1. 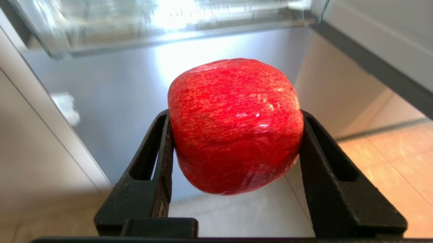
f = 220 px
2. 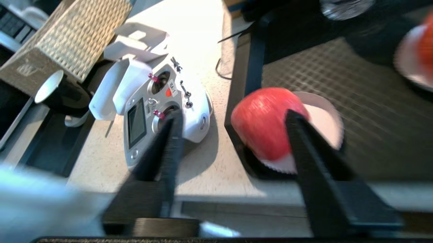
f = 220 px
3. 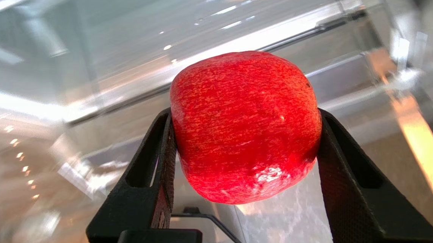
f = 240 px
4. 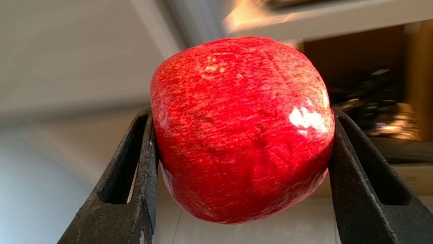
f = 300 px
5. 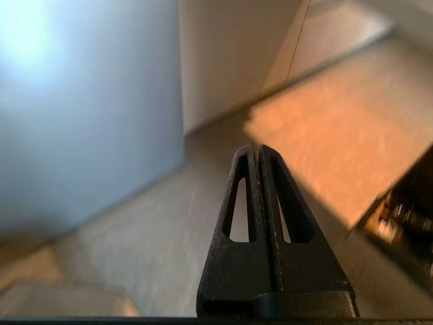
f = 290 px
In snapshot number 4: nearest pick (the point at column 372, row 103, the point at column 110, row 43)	The point at column 110, row 43
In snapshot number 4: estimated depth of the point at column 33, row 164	72 cm
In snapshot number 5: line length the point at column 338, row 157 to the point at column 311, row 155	13 cm
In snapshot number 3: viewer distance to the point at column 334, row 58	37 cm
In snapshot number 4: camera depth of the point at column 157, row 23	33 cm
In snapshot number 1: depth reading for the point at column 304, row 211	100 cm
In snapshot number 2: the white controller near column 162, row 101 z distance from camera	34 cm
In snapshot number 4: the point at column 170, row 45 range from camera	35 cm
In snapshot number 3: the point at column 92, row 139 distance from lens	41 cm
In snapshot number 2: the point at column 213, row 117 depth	36 cm
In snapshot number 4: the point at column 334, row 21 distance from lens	41 cm
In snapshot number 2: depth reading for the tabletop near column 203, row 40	49 cm
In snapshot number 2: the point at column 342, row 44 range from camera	30 cm
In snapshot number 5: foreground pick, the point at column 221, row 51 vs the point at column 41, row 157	The point at column 41, row 157
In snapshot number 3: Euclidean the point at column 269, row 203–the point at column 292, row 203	10 cm
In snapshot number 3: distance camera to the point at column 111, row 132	41 cm
